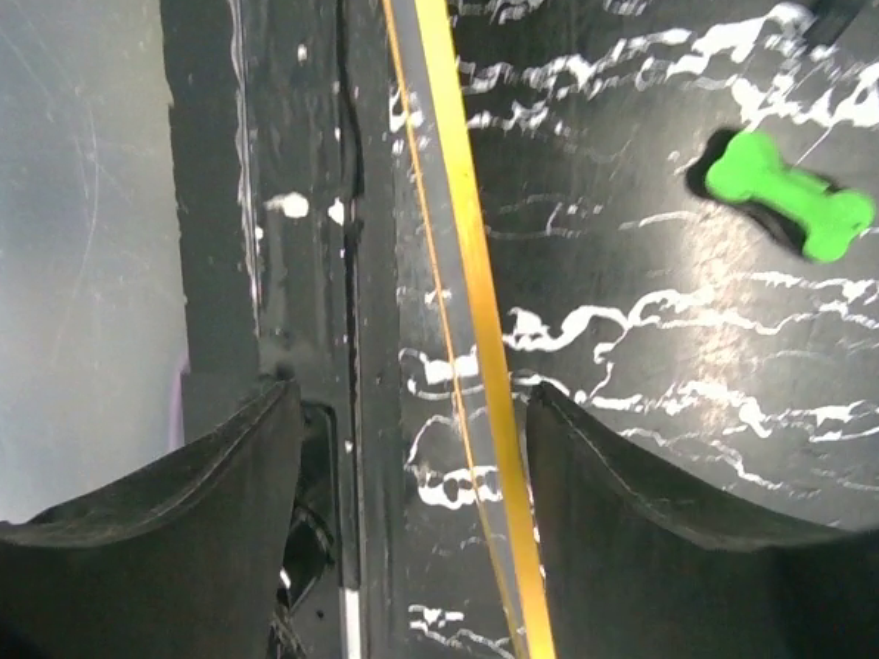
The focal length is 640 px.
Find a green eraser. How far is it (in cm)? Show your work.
Location: (748, 176)
Edges: (722, 157), (855, 236)
Size in the image = √((855 - 722)² + (236 - 157)²) = 155 px
True size ≈ 7.1 cm
Depth = focal length × true size / size in the image = 640 × 7.1 / 155 = 29.3 cm
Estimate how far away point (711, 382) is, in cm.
34.7
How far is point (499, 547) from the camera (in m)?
0.401
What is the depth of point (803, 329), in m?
0.329
